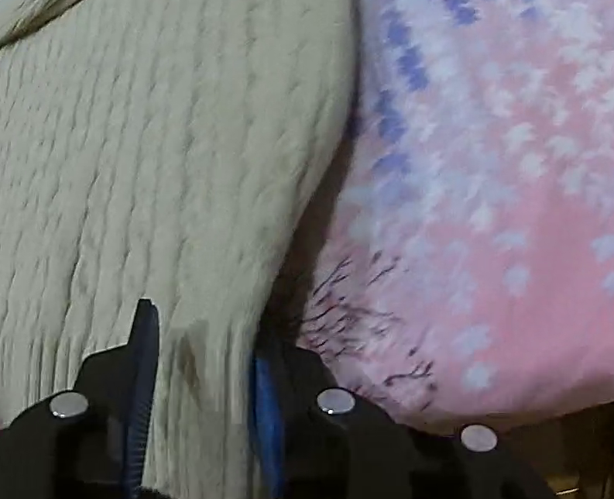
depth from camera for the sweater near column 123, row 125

about 0.181 m

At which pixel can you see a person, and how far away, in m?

I don't see any person in this image.

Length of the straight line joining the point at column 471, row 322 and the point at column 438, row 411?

about 0.022 m

